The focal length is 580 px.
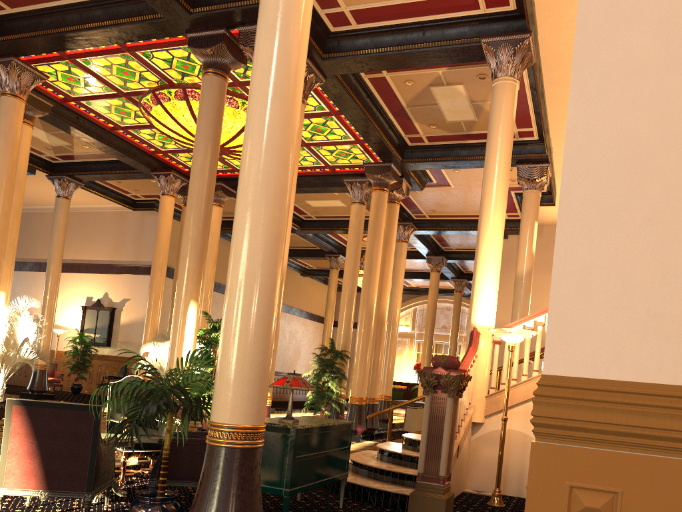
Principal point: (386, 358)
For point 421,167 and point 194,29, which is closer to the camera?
point 194,29

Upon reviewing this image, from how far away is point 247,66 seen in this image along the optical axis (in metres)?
9.43

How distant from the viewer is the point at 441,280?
82.0ft

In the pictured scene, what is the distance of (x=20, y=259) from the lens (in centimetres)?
2055

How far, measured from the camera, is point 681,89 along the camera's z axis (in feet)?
5.51

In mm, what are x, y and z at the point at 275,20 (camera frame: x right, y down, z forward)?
(-751, -2194, 3751)

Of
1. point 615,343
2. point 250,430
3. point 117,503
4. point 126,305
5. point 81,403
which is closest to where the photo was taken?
point 615,343

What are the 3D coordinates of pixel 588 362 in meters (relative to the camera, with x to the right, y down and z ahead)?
(0.60, 0.01, 1.71)

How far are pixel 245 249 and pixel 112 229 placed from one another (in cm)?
1804

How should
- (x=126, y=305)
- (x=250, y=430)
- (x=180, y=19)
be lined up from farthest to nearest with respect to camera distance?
(x=126, y=305), (x=180, y=19), (x=250, y=430)

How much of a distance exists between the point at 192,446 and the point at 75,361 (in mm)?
16835

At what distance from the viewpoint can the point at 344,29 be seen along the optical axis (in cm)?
818

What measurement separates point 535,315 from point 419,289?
21918 mm

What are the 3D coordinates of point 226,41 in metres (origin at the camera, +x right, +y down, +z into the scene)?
(-2.27, -4.39, 7.99)

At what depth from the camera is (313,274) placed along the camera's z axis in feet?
88.2

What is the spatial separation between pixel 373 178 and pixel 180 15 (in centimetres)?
532

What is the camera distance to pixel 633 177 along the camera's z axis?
1.71 meters

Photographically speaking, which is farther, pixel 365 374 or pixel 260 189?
pixel 365 374

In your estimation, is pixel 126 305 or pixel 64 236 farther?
pixel 126 305

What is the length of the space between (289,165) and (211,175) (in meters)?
4.86

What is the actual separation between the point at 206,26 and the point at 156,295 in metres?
7.53

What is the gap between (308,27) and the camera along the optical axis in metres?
3.89

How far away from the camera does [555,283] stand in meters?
1.75
